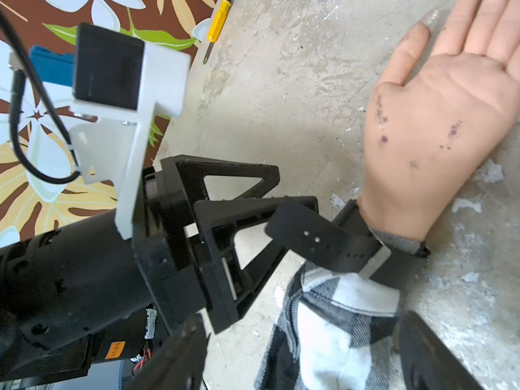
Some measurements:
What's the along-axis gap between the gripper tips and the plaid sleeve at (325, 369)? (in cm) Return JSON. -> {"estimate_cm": 2.8}
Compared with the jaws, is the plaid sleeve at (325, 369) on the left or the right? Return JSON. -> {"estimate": "right"}
